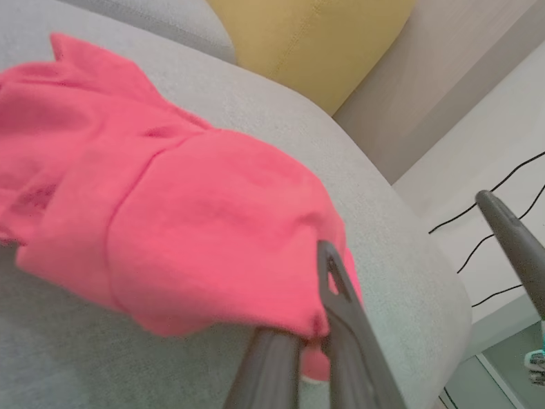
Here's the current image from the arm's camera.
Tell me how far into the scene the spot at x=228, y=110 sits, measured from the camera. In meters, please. Depth: 0.378m.
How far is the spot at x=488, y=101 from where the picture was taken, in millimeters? Somewhere near 917mm.
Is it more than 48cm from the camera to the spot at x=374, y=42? Yes
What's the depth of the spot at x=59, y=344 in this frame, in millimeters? The depth is 137mm.
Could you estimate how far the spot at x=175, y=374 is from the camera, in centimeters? 15.9cm, roughly.
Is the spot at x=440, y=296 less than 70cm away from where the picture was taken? Yes
